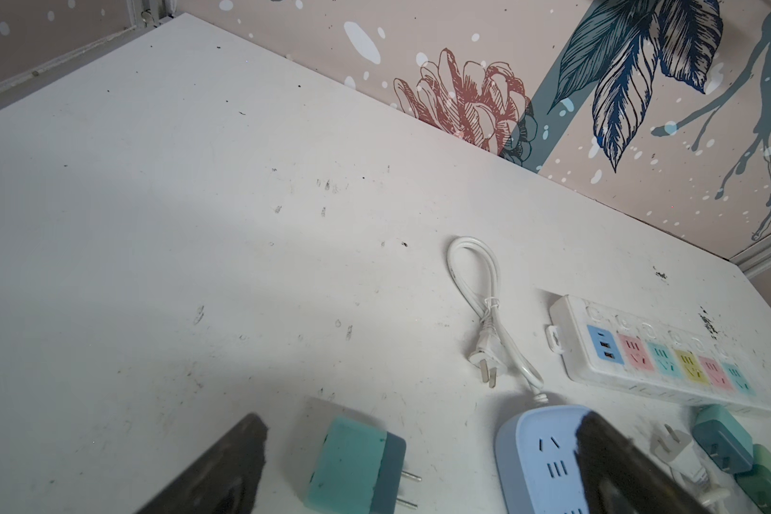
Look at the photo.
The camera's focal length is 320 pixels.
Turned a quarter turn clockwise, would the blue socket cube at (x=539, y=465) sit above the dark-based teal plug at (x=355, y=476) in the picture?
no
In a mirror-image copy of the picture, is the dark-based teal plug at (x=355, y=476) farther right than the blue socket cube at (x=539, y=465)?
yes
